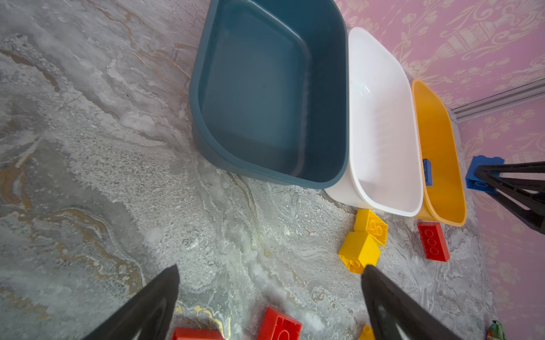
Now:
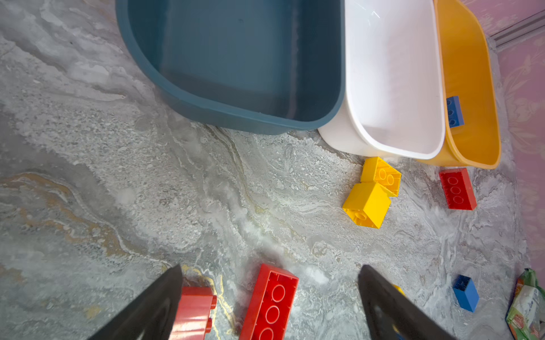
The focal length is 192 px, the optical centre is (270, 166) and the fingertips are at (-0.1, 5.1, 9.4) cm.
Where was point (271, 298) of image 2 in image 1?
out of view
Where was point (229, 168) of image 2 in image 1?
[245, 212]
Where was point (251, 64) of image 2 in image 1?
[269, 122]
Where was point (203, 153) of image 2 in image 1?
[224, 197]
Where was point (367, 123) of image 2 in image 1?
[360, 178]
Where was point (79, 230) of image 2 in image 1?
[107, 267]
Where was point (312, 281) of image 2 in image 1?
[310, 327]
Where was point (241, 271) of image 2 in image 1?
[248, 314]
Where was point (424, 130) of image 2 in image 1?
[406, 189]
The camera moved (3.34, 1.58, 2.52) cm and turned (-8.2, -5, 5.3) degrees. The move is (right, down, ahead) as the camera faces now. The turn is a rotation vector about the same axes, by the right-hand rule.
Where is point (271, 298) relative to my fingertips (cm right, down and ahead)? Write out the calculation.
Same point in image 1: out of view, so can't triangulate
Depth ≈ 16.8 cm
Right of the camera ≈ 0.1 cm
Down from the camera ≈ 10.8 cm
From the fingertips = (right, down, depth) − fingertips = (0.1, 10.8, 16.8) − (-0.1, 5.1, 9.4) = (0.2, 5.7, 7.4) cm
Is that point where the fingertips would close? no
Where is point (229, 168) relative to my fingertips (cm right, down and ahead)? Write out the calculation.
Same point in image 1: (245, 212)
Lens distortion: small
Without the rotation = (245, 212) rotated by (8.2, 5, -5.3) degrees = (265, 185)
Shift in x = 265 − 229 = 36 px
Pixels from centre = 265 − 270 = -5 px
Depth = (focal length × move right − pixels from centre × move ahead) ÷ shift = (192 × 3.34 − (-5) × 2.52) ÷ 36 = (641.28 − (-12.6)) ÷ 36 = 653.88 ÷ 36 = 18.2 cm
Right of the camera = (x − centre x) × depth ÷ focal length = (229 − 270) × 18.2 ÷ 192 = -3.9 cm
Down from the camera = (y − centre y) × depth ÷ focal length = (168 − 166) × 18.2 ÷ 192 = 0.2 cm
From the fingertips = (right, down, depth) − fingertips = (-3.9, 0.2, 18.2) − (-0.1, 5.1, 9.4) = (-3.8, -4.9, 8.8) cm
Is that point where the fingertips would close? no
